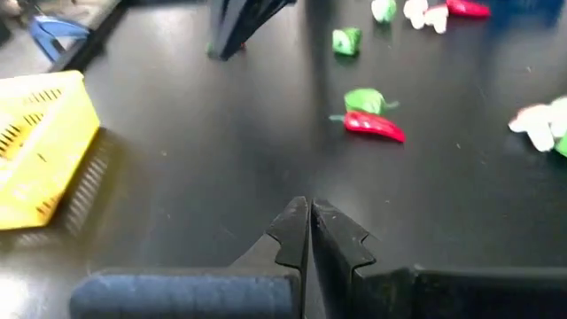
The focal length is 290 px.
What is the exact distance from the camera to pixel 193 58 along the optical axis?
374mm

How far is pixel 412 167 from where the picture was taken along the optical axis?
0.724 ft

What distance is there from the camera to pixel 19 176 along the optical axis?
0.693 ft

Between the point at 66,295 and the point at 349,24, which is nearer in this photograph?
the point at 66,295

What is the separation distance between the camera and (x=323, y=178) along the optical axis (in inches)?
8.81

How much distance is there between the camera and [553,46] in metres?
0.294

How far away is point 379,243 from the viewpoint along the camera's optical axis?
0.229 ft

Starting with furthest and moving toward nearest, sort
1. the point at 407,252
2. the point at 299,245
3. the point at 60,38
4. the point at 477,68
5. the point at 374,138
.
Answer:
the point at 60,38 > the point at 477,68 > the point at 374,138 > the point at 407,252 > the point at 299,245

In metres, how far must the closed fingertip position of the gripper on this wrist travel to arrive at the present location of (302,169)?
0.124

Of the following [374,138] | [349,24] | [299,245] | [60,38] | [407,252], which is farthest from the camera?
[60,38]

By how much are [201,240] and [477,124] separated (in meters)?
0.242

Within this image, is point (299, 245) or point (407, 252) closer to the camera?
point (299, 245)

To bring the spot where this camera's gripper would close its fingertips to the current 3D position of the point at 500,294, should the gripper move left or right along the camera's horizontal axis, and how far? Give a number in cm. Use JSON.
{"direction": "right", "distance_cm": 1.6}

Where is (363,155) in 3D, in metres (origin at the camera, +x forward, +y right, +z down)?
(0.235, 0.064, -0.005)

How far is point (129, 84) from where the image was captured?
355 mm

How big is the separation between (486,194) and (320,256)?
0.558 ft

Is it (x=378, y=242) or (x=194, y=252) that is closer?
(x=378, y=242)

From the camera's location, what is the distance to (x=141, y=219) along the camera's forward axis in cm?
22.2

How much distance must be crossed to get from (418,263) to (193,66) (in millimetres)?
327

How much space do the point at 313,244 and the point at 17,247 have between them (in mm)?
254

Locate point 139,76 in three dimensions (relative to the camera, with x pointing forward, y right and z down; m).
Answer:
(0.364, -0.186, -0.109)

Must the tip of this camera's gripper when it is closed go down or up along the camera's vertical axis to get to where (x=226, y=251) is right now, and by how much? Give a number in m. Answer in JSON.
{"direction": "down", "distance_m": 0.042}

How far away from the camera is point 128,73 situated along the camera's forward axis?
0.373 meters

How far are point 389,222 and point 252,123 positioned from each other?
0.155m

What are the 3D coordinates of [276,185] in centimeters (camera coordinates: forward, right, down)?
(22.6, -0.7, 1.9)

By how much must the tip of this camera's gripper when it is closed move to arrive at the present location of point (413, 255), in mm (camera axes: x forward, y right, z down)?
(67, 69, 39)

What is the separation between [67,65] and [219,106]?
0.255 metres
